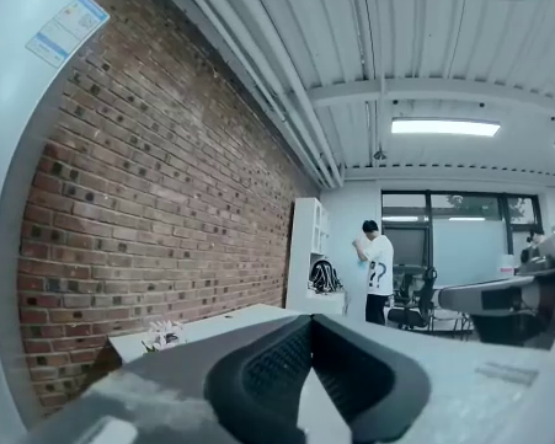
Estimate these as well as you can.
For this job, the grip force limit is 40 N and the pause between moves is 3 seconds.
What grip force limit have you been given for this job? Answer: The grip force limit is 40 N.
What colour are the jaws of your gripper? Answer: Black
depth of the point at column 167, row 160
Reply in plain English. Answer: The point at column 167, row 160 sits about 888 mm away.
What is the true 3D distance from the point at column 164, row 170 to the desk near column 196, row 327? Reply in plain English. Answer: I'd say 854 mm.
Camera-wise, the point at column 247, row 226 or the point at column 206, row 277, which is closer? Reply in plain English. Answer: That's the point at column 206, row 277.
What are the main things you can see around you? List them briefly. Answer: Brick wall, person, white cabinet, backpack, office chair, windows, ceiling light, flowers, gripper jaws
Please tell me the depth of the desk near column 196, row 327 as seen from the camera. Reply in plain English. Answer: Roughly 934 mm from the viewpoint.
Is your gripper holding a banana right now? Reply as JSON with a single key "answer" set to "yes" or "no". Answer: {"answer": "no"}
